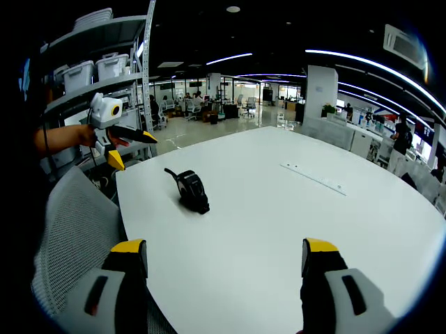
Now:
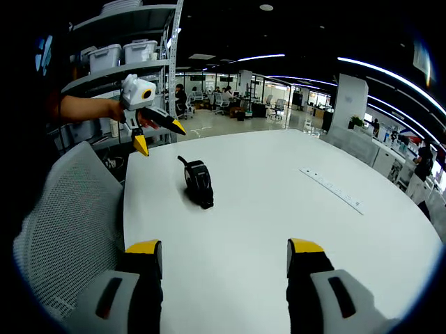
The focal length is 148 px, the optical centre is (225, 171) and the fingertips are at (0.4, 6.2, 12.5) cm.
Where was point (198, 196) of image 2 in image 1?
[194, 204]
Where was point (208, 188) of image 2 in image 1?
[202, 195]
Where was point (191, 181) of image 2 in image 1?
[186, 190]
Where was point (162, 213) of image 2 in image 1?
[163, 225]
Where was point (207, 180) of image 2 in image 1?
[200, 188]
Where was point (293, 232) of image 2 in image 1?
[287, 224]
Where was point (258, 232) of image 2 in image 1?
[254, 228]
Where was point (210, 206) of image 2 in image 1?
[206, 211]
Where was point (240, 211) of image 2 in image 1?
[234, 211]
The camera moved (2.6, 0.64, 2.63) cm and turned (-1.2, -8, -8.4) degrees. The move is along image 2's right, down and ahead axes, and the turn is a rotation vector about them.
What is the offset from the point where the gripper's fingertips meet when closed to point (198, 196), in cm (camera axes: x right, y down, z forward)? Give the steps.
Same point in image 1: (194, 204)
Lens distortion: small
Without the rotation = (194, 204) rotated by (1.2, 8, 8.4) degrees = (211, 197)
Disparity in x = 211 - 198 = 13 px
Pixels from centre = 211 - 225 = -14 px
Depth = (focal length × move right - pixels from centre × move ahead) / disparity = (148 × 2.6 - (-14) × 2.63) / 13 = (384.8 - (-36.82)) / 13 = 421.62 / 13 = 32.4 cm
Right of the camera ≈ -6.2 cm
Down from the camera ≈ 5.6 cm
From the fingertips = (right, down, depth) - fingertips = (-6.2, 5.6, 32.4) - (0.4, 6.2, 12.5) = (-6.6, -0.6, 19.9) cm
Between the fingers? no
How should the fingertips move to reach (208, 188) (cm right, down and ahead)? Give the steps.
Same point in image 1: (202, 195)
Lens distortion: small
Without the rotation = (202, 195) rotated by (1.2, 8, 8.4) degrees = (220, 189)
Disparity in x = 220 - 208 = 12 px
Pixels from centre = 220 - 225 = -5 px
Depth = (focal length × move right - pixels from centre × move ahead) / disparity = (148 × 2.6 - (-5) × 2.63) / 12 = (384.8 - (-13.15)) / 12 = 397.95 / 12 = 33.2 cm
Right of the camera ≈ -4.0 cm
Down from the camera ≈ 3.7 cm
From the fingertips = (right, down, depth) - fingertips = (-4.0, 3.7, 33.2) - (0.4, 6.2, 12.5) = (-4.4, -2.5, 20.7) cm
Between the fingers? no
